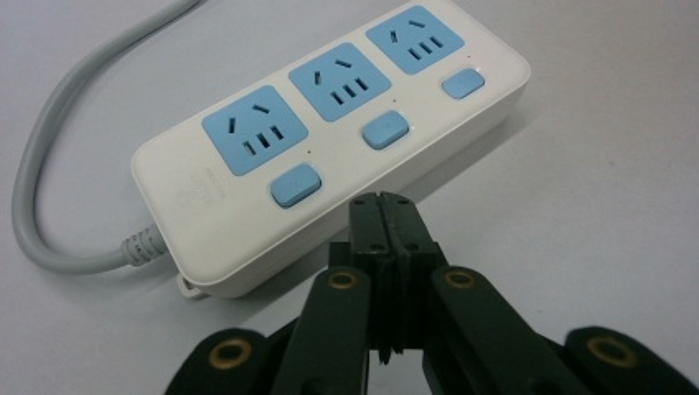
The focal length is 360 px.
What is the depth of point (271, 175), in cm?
13.7
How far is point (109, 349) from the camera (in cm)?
13.9
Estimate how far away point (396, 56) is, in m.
0.160
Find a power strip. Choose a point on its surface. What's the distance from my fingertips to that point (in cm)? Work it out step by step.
Where the fingertips would meet: pixel (380, 221), depth ≈ 11.4 cm
Power strip: pixel (345, 125), depth ≈ 14.5 cm
Ahead = object depth - fingertip depth = 14.5 - 11.4 = 3.1 cm
Right of the fingertips ≈ -1.1 cm
Down from the fingertips ≈ -3.7 cm
Distance = sqrt(ahead^2 + right^2 + down^2) = sqrt(3.1^2 + (-1.1)^2 + (-3.7)^2) = 5.0 cm
